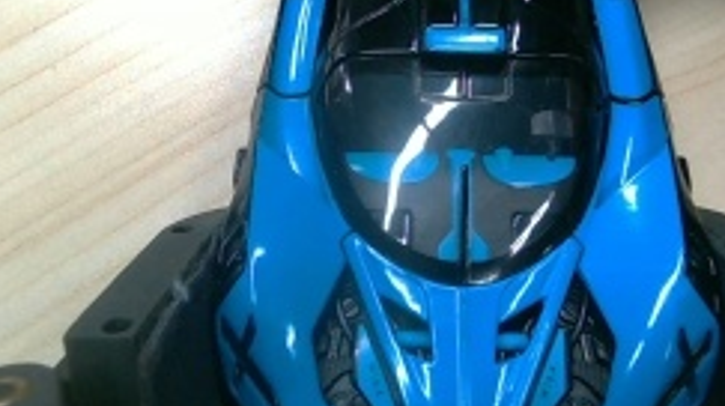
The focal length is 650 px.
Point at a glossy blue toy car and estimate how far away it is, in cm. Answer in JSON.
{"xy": [466, 335], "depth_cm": 7.5}
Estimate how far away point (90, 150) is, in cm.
12.6
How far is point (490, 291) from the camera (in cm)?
7.7
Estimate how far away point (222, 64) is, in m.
0.137
